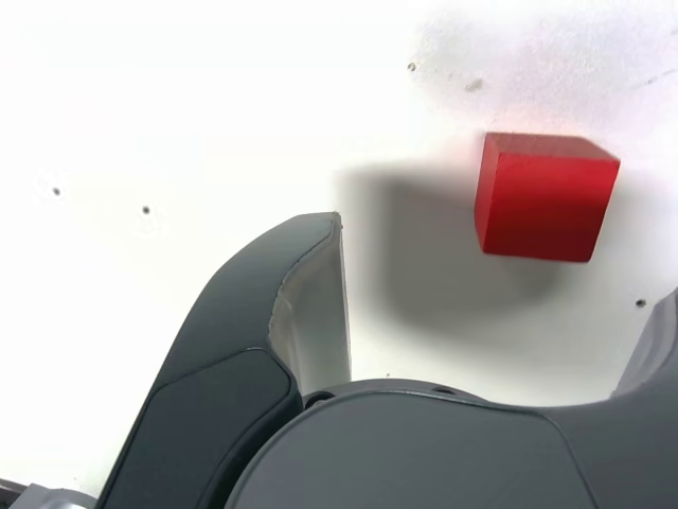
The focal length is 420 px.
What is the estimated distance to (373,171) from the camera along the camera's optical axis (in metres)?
0.20

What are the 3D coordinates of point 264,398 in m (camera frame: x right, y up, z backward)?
(-0.012, -0.023, -0.068)

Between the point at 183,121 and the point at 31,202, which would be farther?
the point at 31,202

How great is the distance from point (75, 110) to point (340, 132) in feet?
0.47

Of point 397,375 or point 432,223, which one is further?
point 397,375

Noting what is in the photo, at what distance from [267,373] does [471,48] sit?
0.514 ft

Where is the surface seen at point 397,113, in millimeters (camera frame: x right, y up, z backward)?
(28, 63, -184)

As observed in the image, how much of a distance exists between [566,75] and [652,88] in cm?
3.2

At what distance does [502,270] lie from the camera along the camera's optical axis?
0.679ft

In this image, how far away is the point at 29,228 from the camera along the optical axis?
260 mm

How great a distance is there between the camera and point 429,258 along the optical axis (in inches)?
8.35

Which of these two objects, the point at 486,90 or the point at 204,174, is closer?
the point at 486,90

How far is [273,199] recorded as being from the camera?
21.6cm

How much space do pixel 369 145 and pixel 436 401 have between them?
5.93 inches

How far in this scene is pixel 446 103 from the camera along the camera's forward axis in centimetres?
17.8

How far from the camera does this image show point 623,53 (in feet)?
0.52

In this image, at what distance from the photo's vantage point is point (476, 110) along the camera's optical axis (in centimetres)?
17.7
